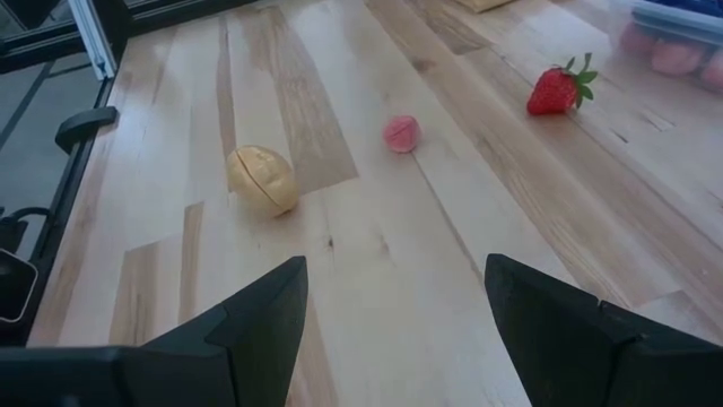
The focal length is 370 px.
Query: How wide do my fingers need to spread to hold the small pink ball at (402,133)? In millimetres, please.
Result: 28 millimetres
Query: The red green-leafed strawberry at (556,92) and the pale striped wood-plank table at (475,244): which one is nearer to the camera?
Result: the pale striped wood-plank table
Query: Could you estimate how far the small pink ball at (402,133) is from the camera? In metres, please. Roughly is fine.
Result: 0.27 metres
